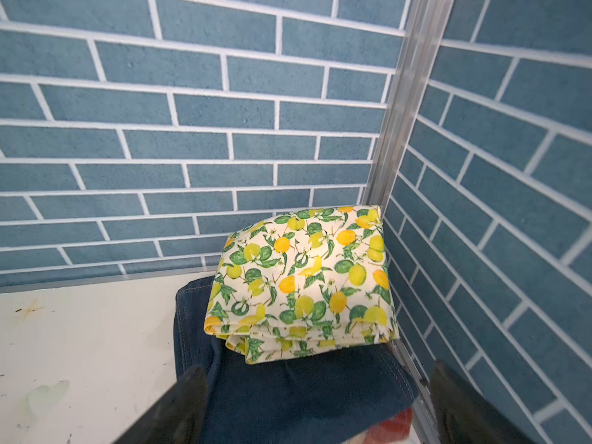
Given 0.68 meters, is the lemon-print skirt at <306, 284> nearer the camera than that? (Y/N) Y
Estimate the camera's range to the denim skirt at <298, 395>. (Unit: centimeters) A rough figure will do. About 23 centimeters
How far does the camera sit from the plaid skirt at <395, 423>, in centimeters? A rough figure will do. About 25 centimeters
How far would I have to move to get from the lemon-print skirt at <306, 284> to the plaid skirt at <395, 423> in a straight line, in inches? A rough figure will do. About 6 inches
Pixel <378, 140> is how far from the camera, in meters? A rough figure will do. About 0.40 meters
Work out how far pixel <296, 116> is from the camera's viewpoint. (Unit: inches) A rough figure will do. About 14 inches
